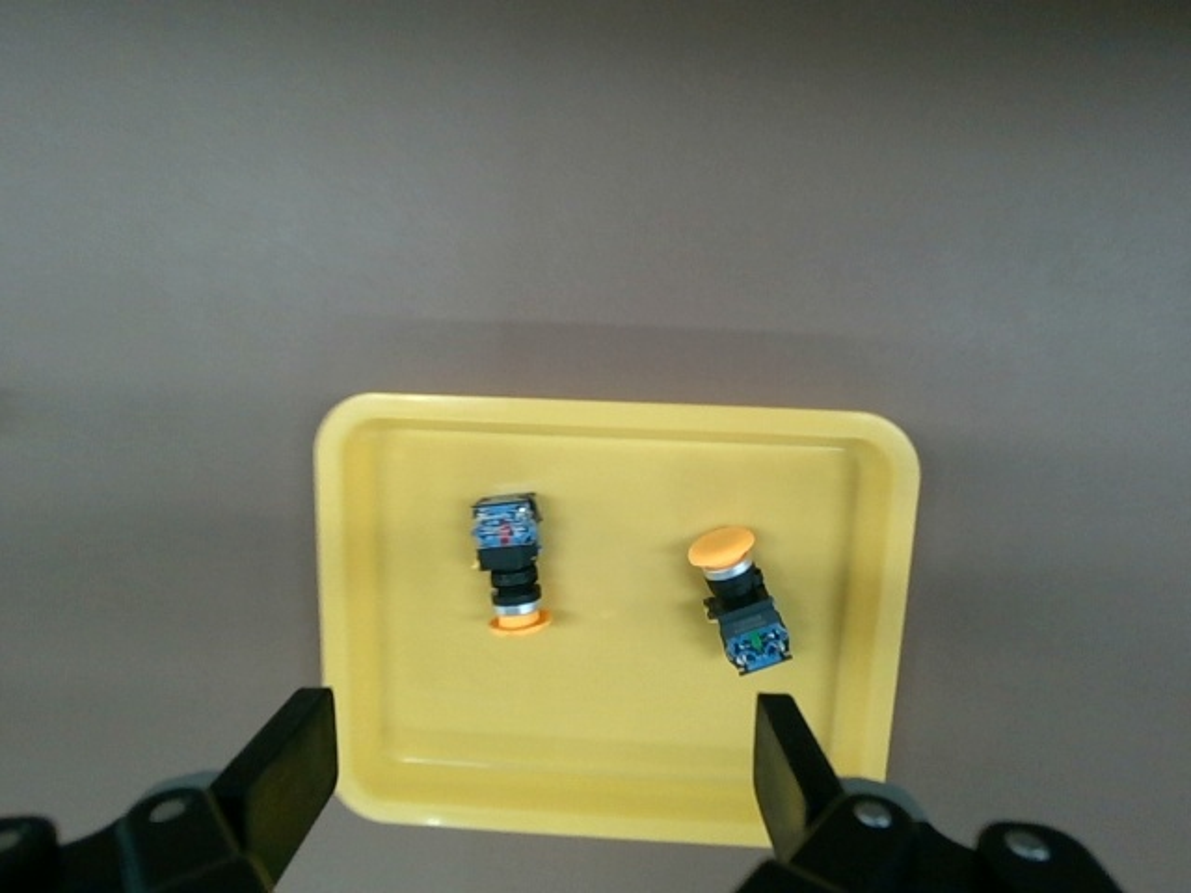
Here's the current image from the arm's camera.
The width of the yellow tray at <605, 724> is 33 cm.
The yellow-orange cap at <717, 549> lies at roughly 40 cm from the camera.
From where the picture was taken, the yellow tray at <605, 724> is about 45 cm away.
